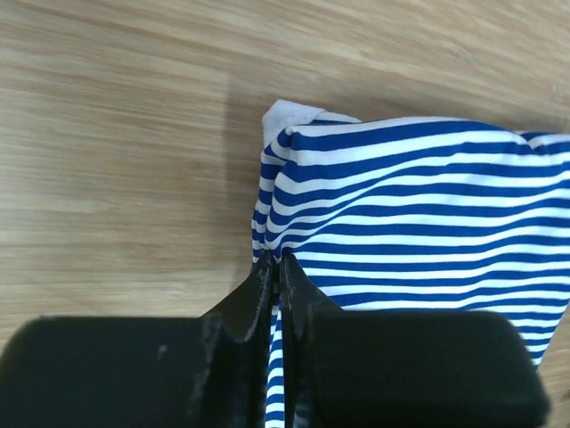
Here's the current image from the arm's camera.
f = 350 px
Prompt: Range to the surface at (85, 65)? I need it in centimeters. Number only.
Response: 10.5

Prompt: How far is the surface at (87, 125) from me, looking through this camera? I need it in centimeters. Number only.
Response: 11.2

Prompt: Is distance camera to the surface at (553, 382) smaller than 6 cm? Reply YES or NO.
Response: YES

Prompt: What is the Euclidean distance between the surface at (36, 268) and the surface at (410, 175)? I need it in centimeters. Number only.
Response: 14.9

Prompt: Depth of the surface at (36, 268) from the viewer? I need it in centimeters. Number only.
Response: 12.4

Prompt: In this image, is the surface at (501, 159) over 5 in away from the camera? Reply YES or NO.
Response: YES

